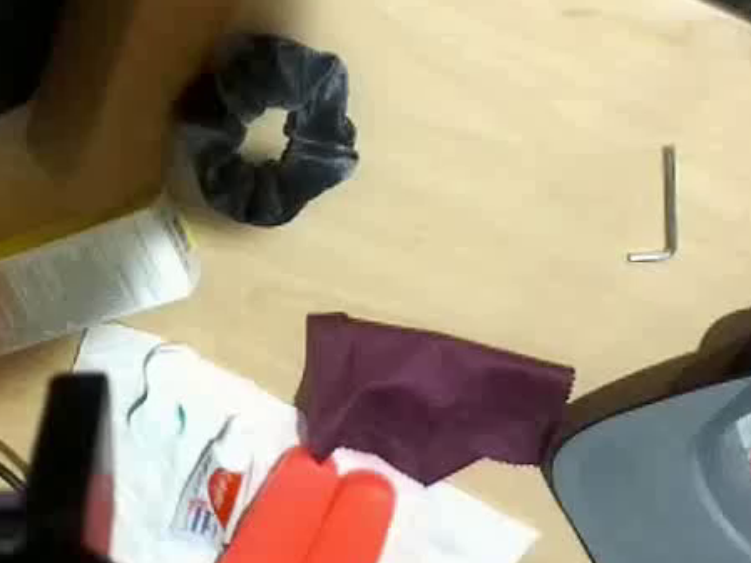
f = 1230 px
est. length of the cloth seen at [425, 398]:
13.6 centimetres
